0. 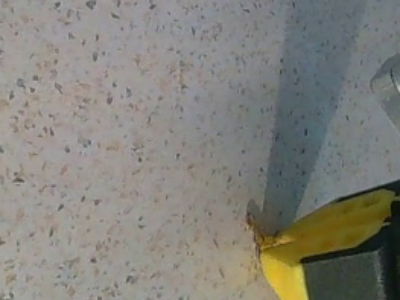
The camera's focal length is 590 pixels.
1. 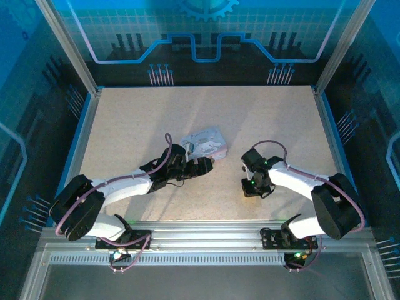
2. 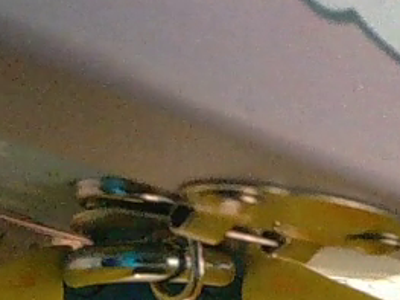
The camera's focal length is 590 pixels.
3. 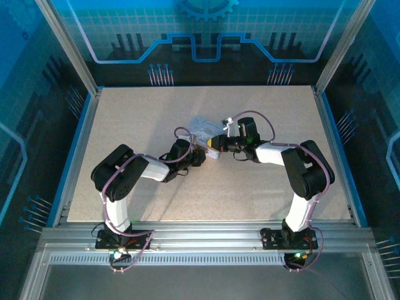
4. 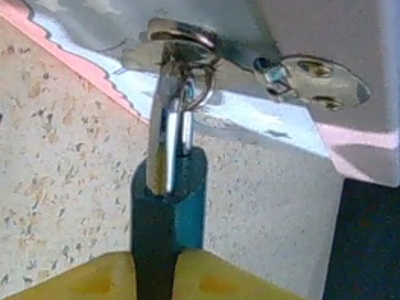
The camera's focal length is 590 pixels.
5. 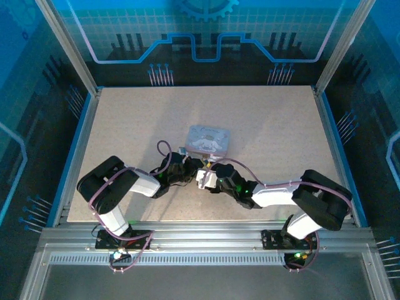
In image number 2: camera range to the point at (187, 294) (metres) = 0.08
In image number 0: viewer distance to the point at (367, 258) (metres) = 0.24
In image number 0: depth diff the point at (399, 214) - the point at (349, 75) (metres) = -0.10
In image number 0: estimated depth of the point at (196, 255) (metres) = 0.26
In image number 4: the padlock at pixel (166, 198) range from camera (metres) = 0.09
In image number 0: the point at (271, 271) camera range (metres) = 0.28
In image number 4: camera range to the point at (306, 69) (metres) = 0.08
